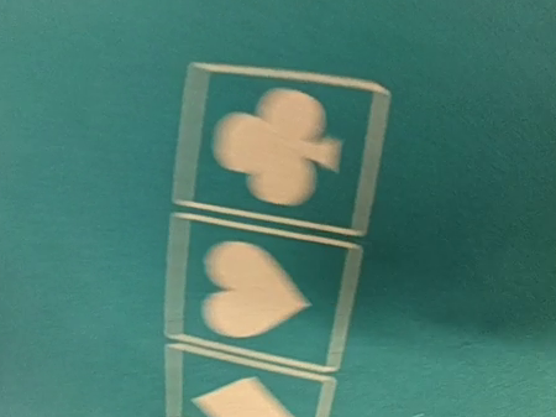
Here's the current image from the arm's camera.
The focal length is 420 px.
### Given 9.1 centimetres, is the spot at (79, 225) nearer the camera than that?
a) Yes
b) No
b

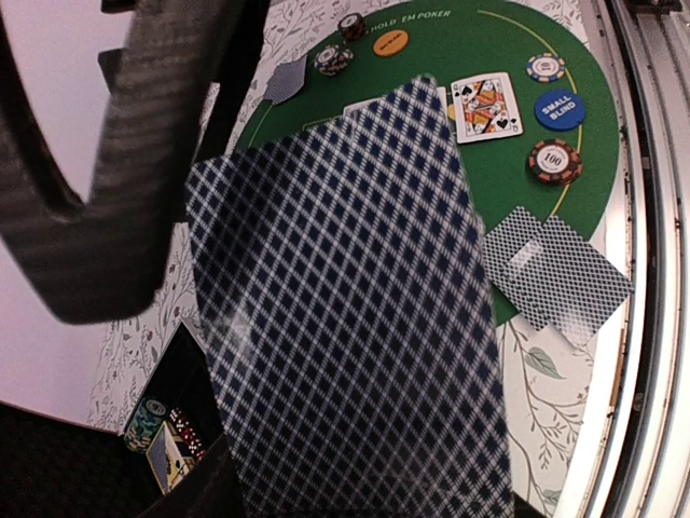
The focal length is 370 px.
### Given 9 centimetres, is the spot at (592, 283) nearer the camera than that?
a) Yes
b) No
b

